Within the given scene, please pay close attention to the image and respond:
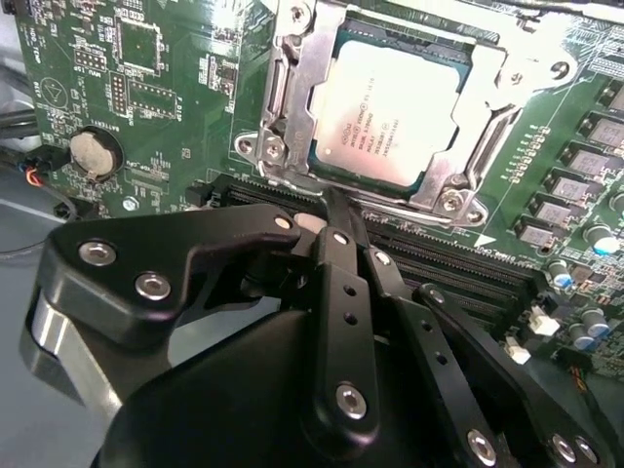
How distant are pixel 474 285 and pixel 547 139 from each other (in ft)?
0.219

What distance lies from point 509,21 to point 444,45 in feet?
0.063

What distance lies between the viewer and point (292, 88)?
0.133m

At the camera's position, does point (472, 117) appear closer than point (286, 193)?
Yes

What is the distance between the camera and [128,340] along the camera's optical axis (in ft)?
0.216

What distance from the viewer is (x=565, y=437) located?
80mm

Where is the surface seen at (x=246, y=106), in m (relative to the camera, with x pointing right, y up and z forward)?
(-0.025, 0.048, 0.147)

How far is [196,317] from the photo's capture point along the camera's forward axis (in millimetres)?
97

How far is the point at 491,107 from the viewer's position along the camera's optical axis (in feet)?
0.408

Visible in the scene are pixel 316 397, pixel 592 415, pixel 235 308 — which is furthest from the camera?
pixel 592 415

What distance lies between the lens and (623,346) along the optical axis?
0.571 ft

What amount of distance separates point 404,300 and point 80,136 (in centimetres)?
14.9

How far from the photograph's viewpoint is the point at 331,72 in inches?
4.98

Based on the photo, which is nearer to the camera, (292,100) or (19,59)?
(292,100)

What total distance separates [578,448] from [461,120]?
95mm

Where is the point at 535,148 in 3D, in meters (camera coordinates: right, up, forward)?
(0.079, 0.029, 0.133)

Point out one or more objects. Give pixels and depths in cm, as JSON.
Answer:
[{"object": "metal bracket", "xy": [292, 98], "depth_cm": 13.5}, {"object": "cpu", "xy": [390, 112], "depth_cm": 13.0}]

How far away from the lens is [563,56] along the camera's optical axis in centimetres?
11.6
